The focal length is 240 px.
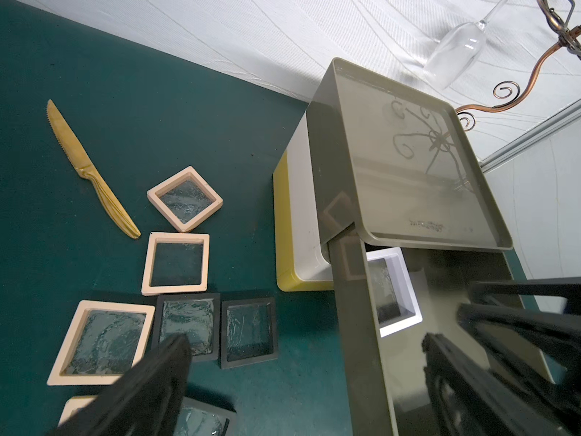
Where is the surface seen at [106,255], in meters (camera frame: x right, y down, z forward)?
(-0.215, 0.041, 0.303)

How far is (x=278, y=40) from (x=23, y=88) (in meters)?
0.38

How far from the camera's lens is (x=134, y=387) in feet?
0.24

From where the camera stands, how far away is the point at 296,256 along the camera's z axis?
29.9 centimetres

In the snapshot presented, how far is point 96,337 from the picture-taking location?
0.27 metres

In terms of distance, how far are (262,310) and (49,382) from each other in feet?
0.67

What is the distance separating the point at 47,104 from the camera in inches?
13.75

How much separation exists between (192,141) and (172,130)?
0.109 ft

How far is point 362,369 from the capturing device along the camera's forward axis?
0.18 meters

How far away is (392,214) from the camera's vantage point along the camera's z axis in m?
0.20

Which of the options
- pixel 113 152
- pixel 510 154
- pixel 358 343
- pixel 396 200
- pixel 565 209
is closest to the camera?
pixel 358 343

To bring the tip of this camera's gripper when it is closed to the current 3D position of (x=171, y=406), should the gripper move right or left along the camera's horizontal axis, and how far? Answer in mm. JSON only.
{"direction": "left", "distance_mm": 48}

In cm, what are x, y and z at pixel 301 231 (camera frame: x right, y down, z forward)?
(1.4, 1.5, 29.4)

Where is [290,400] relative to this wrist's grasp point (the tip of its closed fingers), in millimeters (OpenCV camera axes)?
(-6, 162, 209)

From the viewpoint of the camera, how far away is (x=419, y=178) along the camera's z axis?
0.24 m

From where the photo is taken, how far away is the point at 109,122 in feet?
1.21

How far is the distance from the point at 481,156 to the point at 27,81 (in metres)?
1.04

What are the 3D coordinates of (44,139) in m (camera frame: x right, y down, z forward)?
(-0.312, -0.093, 0.330)

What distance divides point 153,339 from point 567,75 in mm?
900

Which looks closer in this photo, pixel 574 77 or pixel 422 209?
pixel 422 209

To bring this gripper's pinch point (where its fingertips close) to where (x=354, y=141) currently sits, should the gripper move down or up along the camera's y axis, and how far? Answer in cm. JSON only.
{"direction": "up", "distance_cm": 11.5}

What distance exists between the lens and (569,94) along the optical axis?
21.17 inches

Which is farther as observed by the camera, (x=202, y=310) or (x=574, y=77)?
(x=574, y=77)

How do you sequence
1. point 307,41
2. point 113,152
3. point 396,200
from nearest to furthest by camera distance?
point 396,200, point 113,152, point 307,41

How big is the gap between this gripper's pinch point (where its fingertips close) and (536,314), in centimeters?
16.9

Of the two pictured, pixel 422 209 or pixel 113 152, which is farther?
pixel 113 152

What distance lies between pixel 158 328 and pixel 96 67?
0.39m
